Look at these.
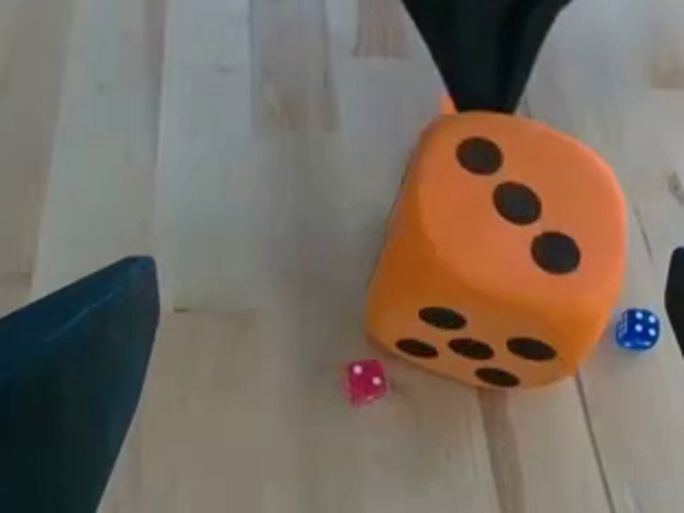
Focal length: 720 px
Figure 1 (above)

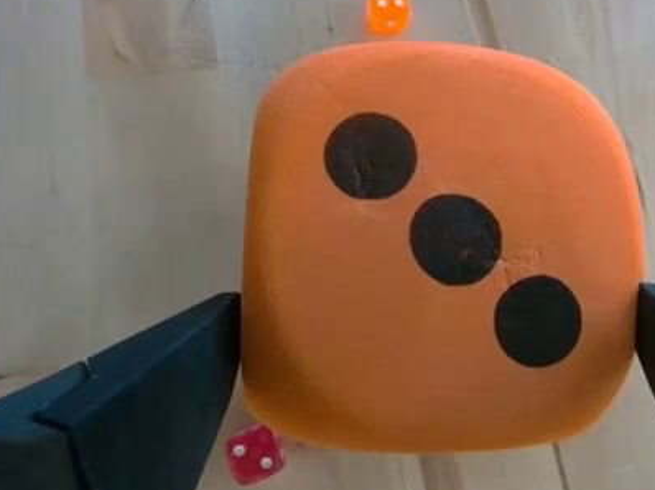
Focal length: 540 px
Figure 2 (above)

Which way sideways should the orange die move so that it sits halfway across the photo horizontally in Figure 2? left
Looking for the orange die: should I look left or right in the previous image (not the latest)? right
